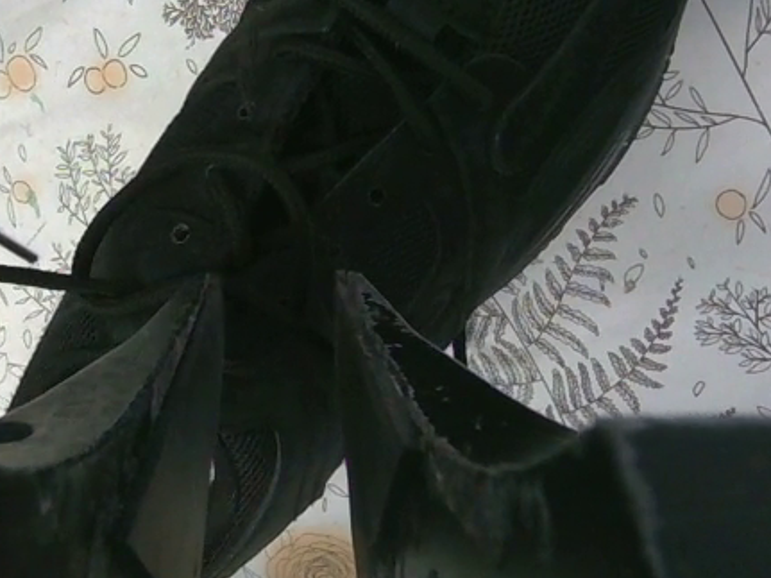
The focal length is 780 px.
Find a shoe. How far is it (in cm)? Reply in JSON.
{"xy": [403, 127], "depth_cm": 16.3}
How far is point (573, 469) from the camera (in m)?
0.04
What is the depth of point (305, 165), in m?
0.17
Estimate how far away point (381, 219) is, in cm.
16.6
